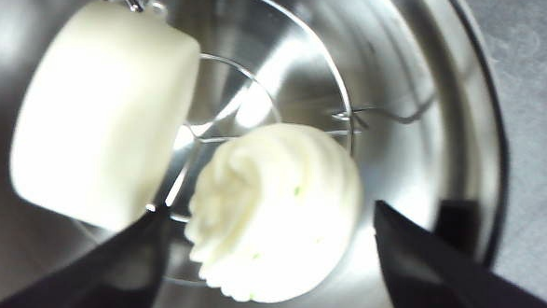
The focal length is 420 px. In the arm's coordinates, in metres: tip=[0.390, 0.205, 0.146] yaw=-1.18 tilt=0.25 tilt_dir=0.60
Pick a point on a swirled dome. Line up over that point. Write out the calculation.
Swirled dome: pixel (274, 210)
Going straight down, the gripper lands at: (275, 216)
Gap right in the image ≈ 0.000 m
Gap up in the image ≈ 0.004 m
Image right, in the arm's axes = (cos(yaw), sin(yaw)) = (cos(-1.18), sin(-1.18)) = (0.381, -0.925)
Image up, in the arm's axes = (-sin(yaw), cos(yaw)) = (0.925, 0.381)
Move = gap right × image right + gap up × image up = 0.000 × (0.381, -0.925) + 0.004 × (0.925, 0.381) = (0.004, 0.002) m
New position = tip + move = (0.390, 0.205) + (0.004, 0.002) = (0.394, 0.207) m
Distance to move = √(0.004² + 0.002²) = 0.004 m
Lined up to begin with (within 0.02 m)? 0.004 < 0.02, so yes
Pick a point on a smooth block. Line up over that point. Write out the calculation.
Smooth block: pixel (102, 122)
Going straight down, the gripper lands at: (275, 216)
Gap right in the image ≈ -0.042 m
Gap up in the image ≈ 0.029 m
Image right, in the arm's axes = (cos(yaw), sin(yaw)) = (cos(-1.18), sin(-1.18)) = (0.381, -0.925)
Image up, in the arm's axes = (-sin(yaw), cos(yaw)) = (0.925, 0.381)
Move = gap right × image right + gap up × image up = -0.042 × (0.381, -0.925) + 0.029 × (0.925, 0.381) = (0.011, 0.050) m
New position = tip + move = (0.390, 0.205) + (0.011, 0.050) = (0.401, 0.255) m
Distance to move = √(0.011² + 0.050²) = 0.051 m
Lined up to begin with (within 0.02 m)? 0.051 ≥ 0.02, so no
